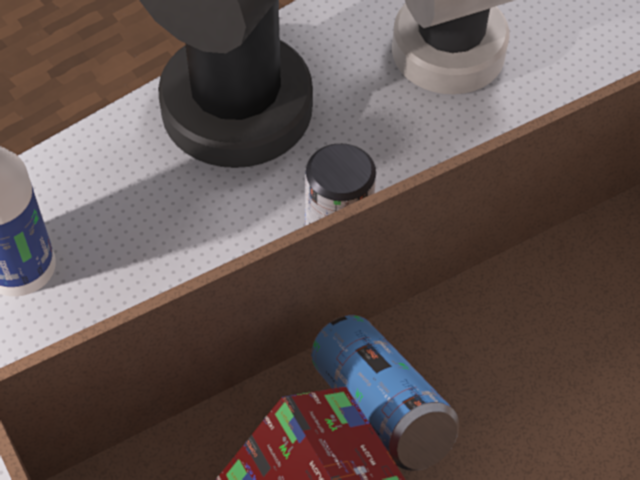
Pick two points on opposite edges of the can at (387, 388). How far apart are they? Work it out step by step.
Real size ≈ 4.6 cm
Endpoints: (362, 410), (412, 367)
Size in the image = √((412 − 362)² + (410 − 367)²) = 66 px
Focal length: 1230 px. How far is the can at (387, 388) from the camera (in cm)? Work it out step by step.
Distance from the camera = focal length × real size ÷ size in the image = 1230 × 4.6 ÷ 66 = 85.7 cm
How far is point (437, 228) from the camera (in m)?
0.936
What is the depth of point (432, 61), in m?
1.104
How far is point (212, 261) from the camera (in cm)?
103.0
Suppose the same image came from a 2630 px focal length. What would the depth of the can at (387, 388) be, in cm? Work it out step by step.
Distance from the camera = focal length × real size ÷ size in the image = 2630 × 4.6 ÷ 66 = 183.3 cm
